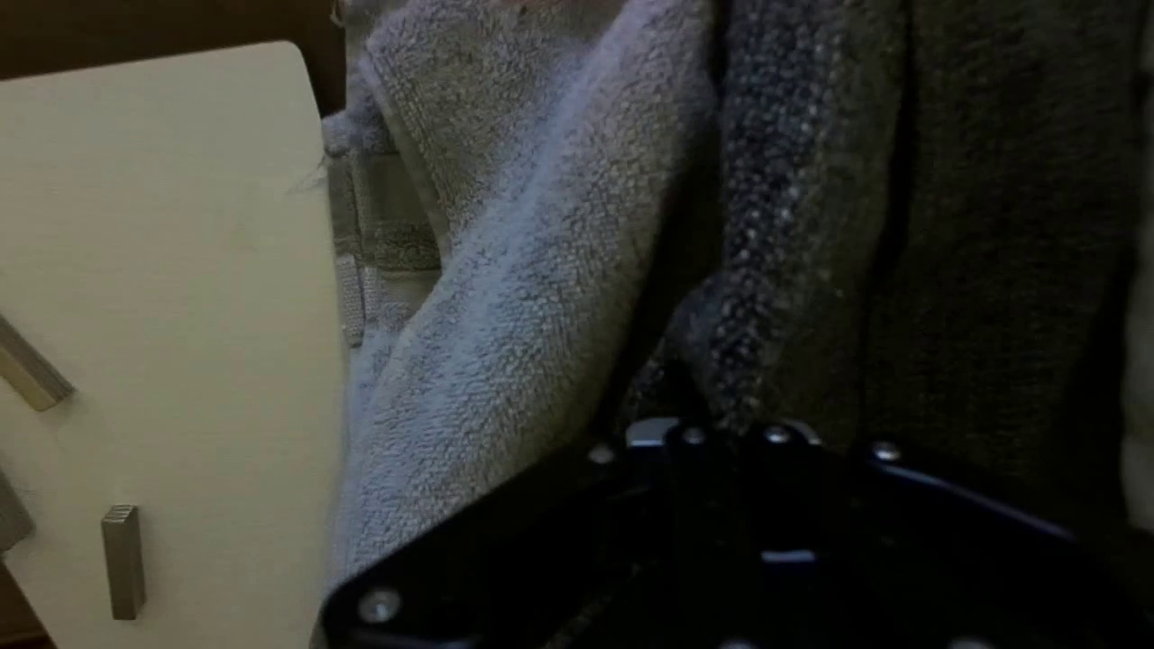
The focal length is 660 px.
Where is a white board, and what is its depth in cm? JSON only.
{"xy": [208, 225], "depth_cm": 26.5}
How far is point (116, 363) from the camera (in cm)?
28.4
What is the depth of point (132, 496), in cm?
30.8
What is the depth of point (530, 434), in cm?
17.9
